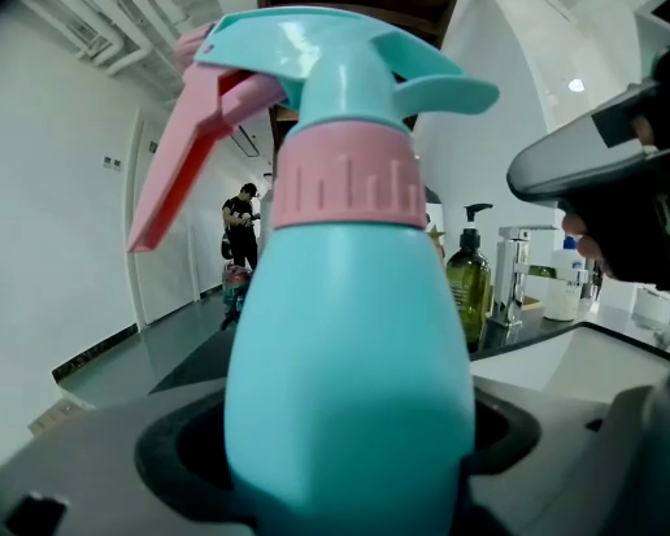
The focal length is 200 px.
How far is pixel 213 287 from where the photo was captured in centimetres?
277.4

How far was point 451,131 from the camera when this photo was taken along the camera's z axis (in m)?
1.17

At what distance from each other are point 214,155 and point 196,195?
0.79 metres

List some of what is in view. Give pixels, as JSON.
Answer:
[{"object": "spray bottle", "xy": [351, 392]}]

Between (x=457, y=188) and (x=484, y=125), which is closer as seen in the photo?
(x=484, y=125)

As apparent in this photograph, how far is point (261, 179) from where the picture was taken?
164.00 inches

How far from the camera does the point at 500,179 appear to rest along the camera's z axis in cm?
79.9

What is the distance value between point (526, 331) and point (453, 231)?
1235 millimetres

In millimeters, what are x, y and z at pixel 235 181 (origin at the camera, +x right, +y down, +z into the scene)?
(-1865, -1633, 3375)

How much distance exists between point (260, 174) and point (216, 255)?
2417 millimetres

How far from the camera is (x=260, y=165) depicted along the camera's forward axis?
13.804 feet

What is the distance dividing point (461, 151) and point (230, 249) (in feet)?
9.43

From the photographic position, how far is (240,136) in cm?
235.3

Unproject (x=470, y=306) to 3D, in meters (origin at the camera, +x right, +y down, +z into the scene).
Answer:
(0.170, 0.048, 0.209)

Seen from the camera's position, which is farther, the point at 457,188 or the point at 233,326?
the point at 233,326

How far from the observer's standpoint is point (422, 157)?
65.14 inches

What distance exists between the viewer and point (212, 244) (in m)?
2.77

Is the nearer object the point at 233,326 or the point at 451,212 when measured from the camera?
the point at 451,212
